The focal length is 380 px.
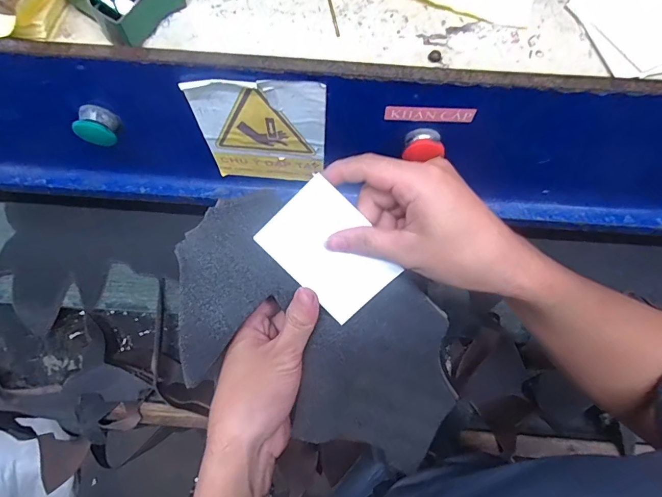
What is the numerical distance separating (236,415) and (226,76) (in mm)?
264

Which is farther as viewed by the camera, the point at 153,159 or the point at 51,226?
the point at 51,226

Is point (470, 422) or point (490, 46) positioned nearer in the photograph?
point (490, 46)

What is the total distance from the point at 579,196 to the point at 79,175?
64.5 cm

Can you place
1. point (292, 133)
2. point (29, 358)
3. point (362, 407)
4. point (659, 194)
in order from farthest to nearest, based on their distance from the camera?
1. point (29, 358)
2. point (659, 194)
3. point (292, 133)
4. point (362, 407)

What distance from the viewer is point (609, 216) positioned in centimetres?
49.3

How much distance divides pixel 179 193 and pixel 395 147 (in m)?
0.286

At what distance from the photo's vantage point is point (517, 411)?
540 mm

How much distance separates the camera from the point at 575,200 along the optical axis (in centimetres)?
48.7

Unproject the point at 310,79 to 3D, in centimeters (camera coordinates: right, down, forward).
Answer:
(-1.7, -14.1, 32.0)

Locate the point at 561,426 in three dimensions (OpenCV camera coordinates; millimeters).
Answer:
(324, 250, 538)

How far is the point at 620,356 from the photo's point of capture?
304mm

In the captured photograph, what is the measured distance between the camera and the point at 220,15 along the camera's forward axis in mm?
349

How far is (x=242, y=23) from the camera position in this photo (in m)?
0.347

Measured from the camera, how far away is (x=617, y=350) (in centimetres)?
30.3

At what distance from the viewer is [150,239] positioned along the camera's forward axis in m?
0.676

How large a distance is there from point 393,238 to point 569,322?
0.152 meters

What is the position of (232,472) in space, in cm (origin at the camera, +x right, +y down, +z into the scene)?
(-6.4, 14.6, 25.0)

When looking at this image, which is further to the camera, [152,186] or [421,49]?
[152,186]

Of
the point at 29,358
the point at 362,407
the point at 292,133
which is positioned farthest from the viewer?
the point at 29,358

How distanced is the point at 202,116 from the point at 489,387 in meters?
0.497

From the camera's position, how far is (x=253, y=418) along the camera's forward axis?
25.9 cm

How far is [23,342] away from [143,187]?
1.062 ft
